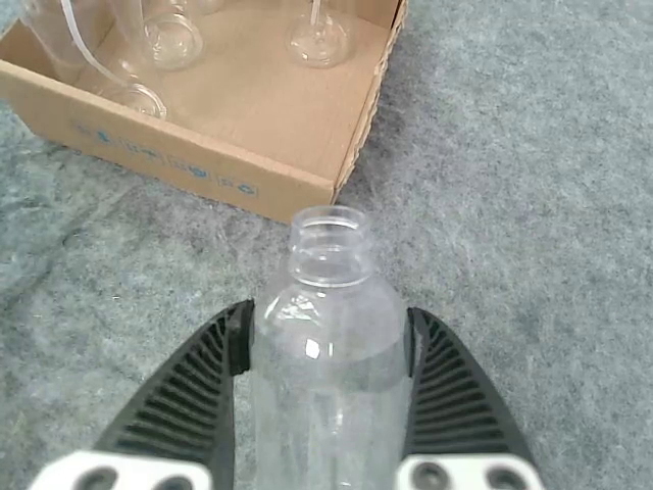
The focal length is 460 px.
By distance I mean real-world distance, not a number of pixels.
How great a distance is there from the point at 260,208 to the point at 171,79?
11.8 cm

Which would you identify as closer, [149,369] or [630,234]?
[149,369]

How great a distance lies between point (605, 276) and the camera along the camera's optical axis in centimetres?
27.9

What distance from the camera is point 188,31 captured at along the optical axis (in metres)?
0.303

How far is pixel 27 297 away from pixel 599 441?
0.969 feet

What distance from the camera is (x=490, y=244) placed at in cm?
27.6

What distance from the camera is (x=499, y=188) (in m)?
0.294

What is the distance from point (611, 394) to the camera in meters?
0.249

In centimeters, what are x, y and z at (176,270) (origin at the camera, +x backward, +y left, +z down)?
(-23.8, 8.3, 1.2)

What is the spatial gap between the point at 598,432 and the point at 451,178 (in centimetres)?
16.2

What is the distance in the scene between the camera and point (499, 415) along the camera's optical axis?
90 millimetres

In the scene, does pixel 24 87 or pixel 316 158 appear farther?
pixel 316 158

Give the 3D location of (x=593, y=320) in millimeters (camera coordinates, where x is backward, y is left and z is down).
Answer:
(-266, -148, 42)

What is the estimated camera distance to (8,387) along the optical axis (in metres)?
0.205

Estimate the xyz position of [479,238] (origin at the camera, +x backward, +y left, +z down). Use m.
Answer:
(-0.277, -0.086, -0.005)

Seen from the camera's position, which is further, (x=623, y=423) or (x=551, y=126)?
(x=551, y=126)

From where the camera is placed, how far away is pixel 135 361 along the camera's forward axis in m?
0.216

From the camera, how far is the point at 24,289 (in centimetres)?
22.4

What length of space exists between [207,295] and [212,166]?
0.213 feet

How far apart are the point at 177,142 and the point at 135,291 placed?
3.10 inches

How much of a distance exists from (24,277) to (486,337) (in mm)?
238
